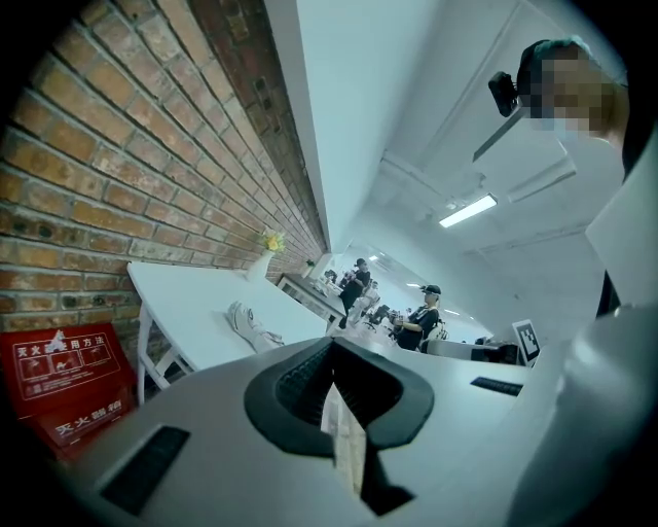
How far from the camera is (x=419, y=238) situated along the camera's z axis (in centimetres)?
337.2

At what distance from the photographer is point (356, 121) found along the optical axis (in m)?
0.65

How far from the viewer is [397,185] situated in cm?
259.5

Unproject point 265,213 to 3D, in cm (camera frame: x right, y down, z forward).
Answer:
(-33.8, -25.7, 75.5)

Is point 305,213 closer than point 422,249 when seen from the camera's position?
Yes

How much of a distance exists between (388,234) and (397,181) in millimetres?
1286

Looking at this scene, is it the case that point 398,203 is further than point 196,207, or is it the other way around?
point 398,203

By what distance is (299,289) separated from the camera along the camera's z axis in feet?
5.20

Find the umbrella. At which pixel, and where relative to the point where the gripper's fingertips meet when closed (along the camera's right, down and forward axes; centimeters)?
[248, 319], offset (-22.4, 9.6, 25.6)

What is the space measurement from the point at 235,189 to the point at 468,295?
16.195 feet

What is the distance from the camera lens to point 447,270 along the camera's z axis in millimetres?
3311

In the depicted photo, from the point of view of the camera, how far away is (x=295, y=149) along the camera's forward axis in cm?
63.5

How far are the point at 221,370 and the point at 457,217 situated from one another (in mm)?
2974

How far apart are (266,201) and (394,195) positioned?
2.94 m

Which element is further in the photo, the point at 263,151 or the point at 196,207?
the point at 263,151

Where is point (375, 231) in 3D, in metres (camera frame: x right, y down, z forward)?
(1.062, -0.746, 3.532)

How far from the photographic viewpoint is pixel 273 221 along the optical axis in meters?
0.87

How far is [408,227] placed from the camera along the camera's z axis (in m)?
3.40
